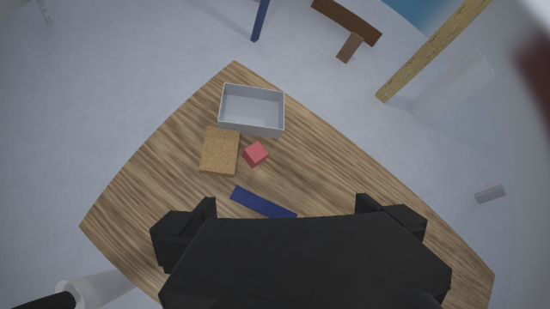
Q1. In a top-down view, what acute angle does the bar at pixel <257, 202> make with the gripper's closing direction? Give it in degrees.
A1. 24

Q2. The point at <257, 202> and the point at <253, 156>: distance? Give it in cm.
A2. 9.5

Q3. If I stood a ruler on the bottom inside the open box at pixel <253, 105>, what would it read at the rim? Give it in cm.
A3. 4.4

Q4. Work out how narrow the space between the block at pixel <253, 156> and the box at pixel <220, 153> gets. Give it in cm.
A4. 1.3

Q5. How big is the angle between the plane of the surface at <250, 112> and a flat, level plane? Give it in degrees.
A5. 0

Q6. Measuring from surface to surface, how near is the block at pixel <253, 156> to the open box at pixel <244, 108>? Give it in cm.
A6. 3.0

